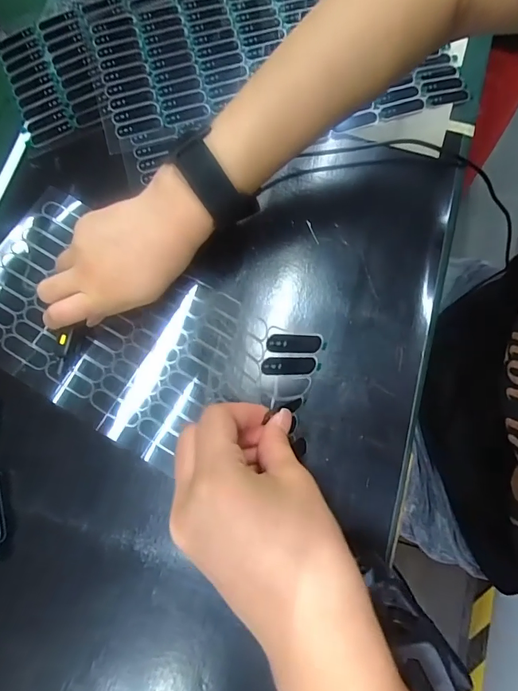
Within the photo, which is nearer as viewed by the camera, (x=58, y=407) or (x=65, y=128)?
(x=58, y=407)

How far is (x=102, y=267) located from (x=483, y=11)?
255 millimetres

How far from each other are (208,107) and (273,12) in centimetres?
11.1

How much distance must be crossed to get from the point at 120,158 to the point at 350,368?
258mm

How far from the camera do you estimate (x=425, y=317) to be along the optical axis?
30.0cm

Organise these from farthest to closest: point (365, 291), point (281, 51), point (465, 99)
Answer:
point (465, 99) → point (365, 291) → point (281, 51)

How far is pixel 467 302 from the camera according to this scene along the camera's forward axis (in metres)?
0.39

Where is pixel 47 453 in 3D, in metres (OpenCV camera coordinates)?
(-0.150, 0.077, 0.272)

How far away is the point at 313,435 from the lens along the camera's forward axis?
0.28 meters

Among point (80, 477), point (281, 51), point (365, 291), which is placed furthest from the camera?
point (365, 291)

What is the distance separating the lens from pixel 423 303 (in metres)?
0.30

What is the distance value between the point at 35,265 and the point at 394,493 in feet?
1.04

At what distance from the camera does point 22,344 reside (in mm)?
288

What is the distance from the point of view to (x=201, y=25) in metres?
0.34

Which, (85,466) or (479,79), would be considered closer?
(85,466)

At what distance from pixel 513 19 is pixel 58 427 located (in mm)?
366

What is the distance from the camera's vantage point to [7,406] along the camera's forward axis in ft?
0.91

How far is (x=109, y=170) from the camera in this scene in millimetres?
326

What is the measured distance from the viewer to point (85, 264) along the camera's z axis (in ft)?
0.83

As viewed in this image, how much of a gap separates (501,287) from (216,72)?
0.33 metres

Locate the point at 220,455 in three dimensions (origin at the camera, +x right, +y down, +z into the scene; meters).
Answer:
(-0.016, 0.045, 0.159)

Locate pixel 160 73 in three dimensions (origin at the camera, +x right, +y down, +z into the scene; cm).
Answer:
(-8.6, -23.6, 33.6)

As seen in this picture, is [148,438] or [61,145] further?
[61,145]
